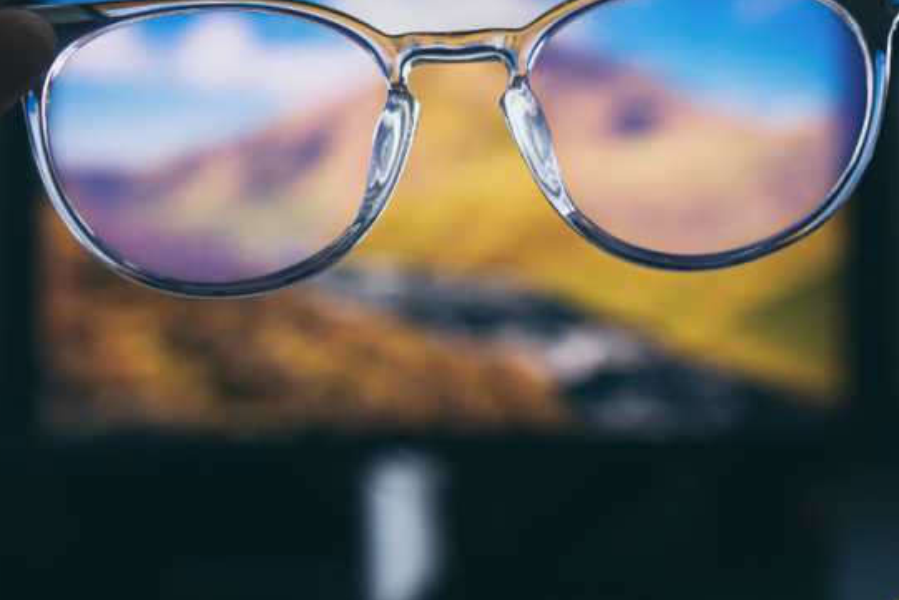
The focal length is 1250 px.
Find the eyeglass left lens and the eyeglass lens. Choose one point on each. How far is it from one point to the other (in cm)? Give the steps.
Eyeglass left lens: pixel (215, 140), depth: about 18.6 cm
Eyeglass lens: pixel (703, 113), depth: about 18.7 cm
Gap across the image: about 7.3 cm
Depth gap = 18.7 - 18.6 = 0.1 cm
Total distance = sqrt(gap across the image^2 + depth gap^2) = sqrt(7.3^2 + 0.1^2) = 7.3 cm
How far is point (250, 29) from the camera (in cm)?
17.9
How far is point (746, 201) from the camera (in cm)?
18.7
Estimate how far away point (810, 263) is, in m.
0.189
